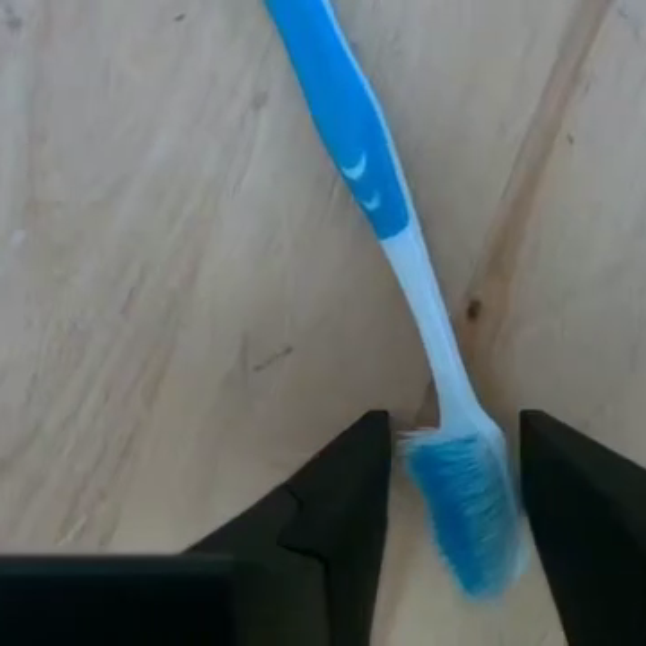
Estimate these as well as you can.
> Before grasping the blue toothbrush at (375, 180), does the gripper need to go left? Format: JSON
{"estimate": true}
